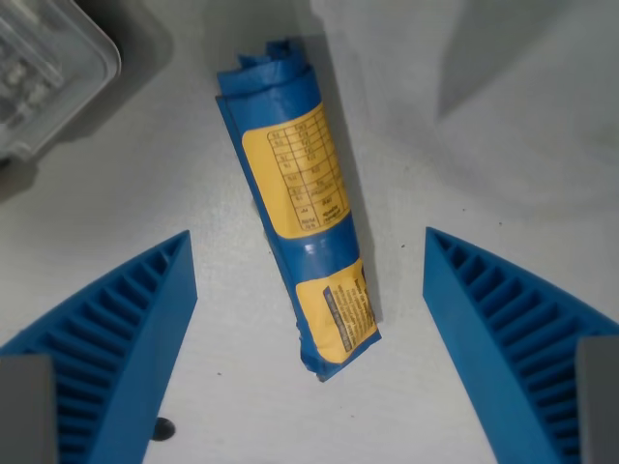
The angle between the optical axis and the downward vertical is 27 degrees.
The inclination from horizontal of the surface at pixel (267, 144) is 17 degrees.
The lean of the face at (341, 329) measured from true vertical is 81 degrees.
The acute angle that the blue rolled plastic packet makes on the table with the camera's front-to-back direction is 12 degrees.
